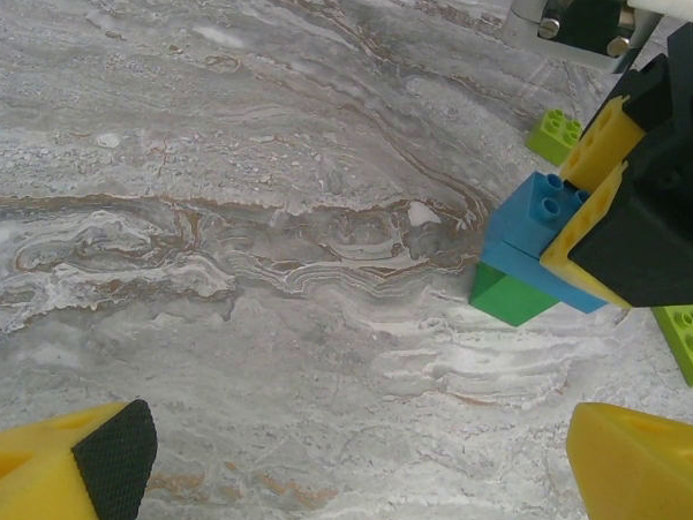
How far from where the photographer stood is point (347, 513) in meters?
0.186

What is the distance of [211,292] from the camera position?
21.4cm

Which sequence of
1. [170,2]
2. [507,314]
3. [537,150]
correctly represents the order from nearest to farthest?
[507,314], [170,2], [537,150]

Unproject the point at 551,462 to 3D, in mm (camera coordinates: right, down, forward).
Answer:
(103, 102, 225)

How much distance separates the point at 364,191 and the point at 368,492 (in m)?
0.162

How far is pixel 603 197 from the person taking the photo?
16.0 centimetres

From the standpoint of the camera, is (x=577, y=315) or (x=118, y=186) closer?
(x=118, y=186)

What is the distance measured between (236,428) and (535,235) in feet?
0.500

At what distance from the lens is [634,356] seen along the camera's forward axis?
277mm

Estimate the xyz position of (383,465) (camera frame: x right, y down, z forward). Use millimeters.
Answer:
(16, 91, 200)

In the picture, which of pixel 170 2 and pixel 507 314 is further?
pixel 170 2

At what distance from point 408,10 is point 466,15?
0.215ft

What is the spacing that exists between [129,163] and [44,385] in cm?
11.5

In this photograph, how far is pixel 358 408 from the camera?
8.22 inches

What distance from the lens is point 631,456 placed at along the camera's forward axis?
0.236 feet

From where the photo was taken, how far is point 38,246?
7.87 inches

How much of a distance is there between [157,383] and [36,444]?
121mm

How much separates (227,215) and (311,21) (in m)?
0.191

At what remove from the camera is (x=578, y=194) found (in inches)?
8.06

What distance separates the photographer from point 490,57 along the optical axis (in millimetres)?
395

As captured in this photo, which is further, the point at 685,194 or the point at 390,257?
the point at 390,257

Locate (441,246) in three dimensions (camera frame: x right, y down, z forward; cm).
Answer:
(5.7, -0.8, 27.2)

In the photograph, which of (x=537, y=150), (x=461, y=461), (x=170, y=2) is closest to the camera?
(x=461, y=461)
